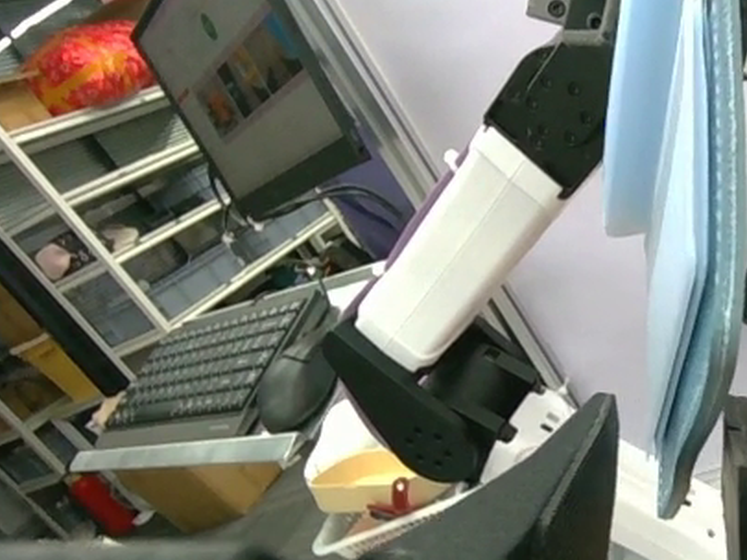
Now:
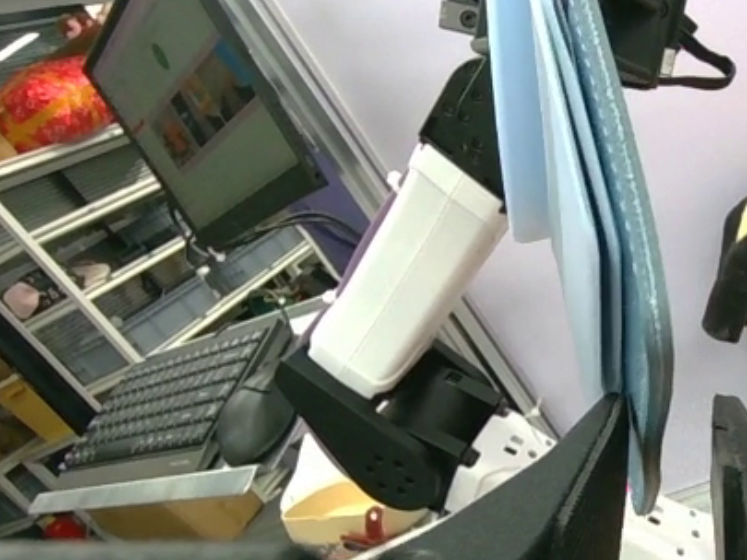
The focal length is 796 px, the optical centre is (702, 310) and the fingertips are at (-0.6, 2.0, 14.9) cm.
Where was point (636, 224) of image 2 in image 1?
[728, 235]
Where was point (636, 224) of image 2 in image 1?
[728, 235]
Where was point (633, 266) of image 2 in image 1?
[717, 274]
